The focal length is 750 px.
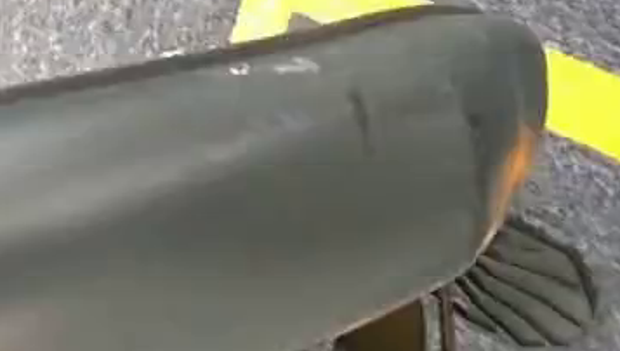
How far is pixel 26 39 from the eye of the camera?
3.010 feet

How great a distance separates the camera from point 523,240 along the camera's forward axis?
0.60m

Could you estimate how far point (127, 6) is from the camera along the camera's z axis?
31.83 inches

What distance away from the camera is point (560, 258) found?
23.02 inches

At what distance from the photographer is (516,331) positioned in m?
0.61

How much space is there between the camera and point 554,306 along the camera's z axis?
0.59m

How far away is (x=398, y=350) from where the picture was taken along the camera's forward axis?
1.414ft
